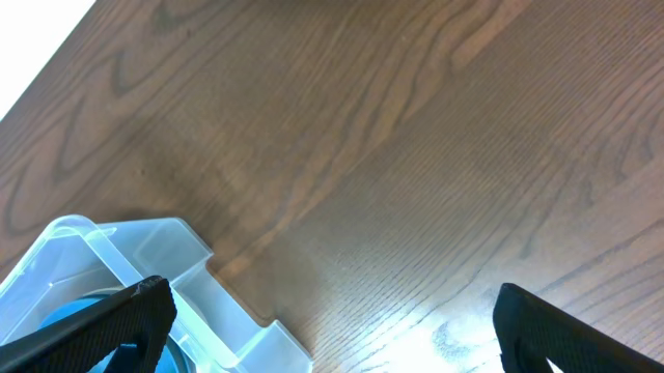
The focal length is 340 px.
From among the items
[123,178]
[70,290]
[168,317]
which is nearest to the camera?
[168,317]

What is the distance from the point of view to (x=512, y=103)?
1.059 feet

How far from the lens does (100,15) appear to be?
39.5 centimetres

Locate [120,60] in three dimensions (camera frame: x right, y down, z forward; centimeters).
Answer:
(-24.6, -14.8, 39.5)

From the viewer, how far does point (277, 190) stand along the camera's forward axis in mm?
371

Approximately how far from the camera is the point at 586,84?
310 mm

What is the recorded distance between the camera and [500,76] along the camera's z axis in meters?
0.32

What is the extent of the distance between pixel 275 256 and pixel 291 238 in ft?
0.09

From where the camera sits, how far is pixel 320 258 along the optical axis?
0.37 meters

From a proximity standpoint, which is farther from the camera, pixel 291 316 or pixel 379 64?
pixel 291 316

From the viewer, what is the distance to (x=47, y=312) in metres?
0.33

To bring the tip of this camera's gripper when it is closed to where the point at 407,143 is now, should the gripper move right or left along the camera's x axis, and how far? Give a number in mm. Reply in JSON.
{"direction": "right", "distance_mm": 80}

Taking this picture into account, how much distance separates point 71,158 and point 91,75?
106 millimetres

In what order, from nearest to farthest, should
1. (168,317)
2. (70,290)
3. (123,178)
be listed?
(168,317) → (70,290) → (123,178)

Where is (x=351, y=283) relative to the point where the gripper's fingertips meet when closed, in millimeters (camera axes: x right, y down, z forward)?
(24, 71, 268)

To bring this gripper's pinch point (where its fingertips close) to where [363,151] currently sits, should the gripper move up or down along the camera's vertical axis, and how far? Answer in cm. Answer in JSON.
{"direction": "up", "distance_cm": 7.0}

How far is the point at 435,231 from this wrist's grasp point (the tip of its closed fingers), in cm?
27.1

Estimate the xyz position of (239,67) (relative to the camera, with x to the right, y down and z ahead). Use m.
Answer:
(-0.099, -0.129, 0.369)

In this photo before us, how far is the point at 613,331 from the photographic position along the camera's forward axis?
1.048 ft

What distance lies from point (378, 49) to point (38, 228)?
0.48 m

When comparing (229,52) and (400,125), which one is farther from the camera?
(229,52)

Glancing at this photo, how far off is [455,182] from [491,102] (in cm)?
8.5

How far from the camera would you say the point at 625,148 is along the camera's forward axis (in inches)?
12.13

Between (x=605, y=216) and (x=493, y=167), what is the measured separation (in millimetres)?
111

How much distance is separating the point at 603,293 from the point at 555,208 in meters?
0.09

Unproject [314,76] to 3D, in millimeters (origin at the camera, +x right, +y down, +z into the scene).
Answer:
(-15, -115, 355)

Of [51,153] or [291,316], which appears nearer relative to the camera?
[291,316]
